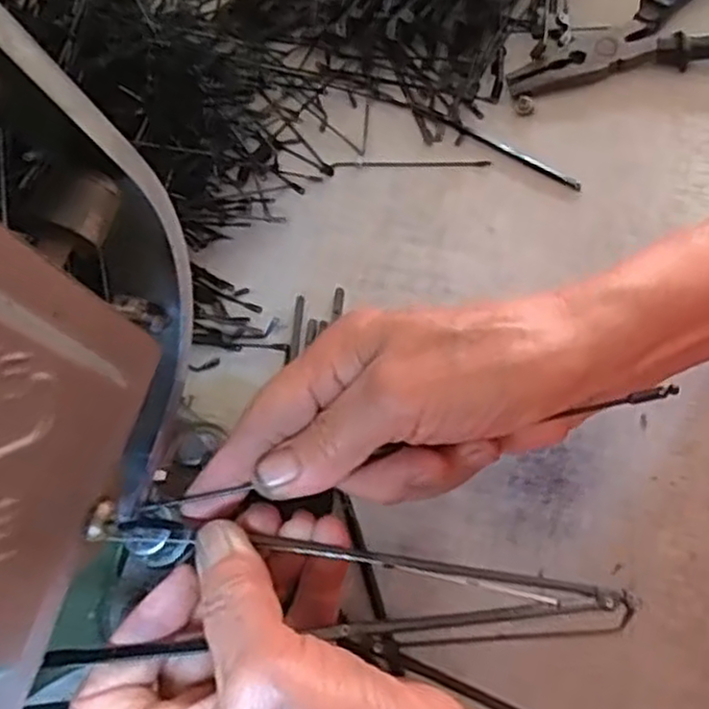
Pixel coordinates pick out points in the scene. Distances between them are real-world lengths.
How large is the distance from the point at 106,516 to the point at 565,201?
257 mm

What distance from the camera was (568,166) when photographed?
0.361 meters

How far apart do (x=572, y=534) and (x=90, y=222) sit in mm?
221

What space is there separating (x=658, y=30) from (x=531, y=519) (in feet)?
0.859

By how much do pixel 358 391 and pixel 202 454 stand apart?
87 mm

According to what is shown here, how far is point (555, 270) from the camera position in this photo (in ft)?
1.143

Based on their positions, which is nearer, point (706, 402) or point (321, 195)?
point (706, 402)

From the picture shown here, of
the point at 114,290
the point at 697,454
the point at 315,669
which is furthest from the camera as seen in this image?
the point at 697,454

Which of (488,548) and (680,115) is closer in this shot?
(488,548)

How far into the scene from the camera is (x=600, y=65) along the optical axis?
363 millimetres

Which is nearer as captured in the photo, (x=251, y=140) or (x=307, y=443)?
(x=307, y=443)

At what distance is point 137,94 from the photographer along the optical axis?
1.165 ft

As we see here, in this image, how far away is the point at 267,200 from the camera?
1.251 ft

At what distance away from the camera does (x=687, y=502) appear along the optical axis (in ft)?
0.992

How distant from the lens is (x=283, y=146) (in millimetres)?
394

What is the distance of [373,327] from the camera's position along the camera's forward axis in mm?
249

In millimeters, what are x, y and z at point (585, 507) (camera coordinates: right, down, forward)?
(97, 63, 311)

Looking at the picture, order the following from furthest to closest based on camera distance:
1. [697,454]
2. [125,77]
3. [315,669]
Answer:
[125,77]
[697,454]
[315,669]

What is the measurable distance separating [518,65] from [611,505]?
8.99 inches

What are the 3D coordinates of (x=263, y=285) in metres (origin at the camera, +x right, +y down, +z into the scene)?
(-0.043, -0.035, 0.371)

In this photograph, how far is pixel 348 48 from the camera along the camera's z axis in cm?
40.0

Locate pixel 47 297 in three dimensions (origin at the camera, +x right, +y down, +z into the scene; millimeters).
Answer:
(-61, -12, 160)

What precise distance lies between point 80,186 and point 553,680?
0.800ft
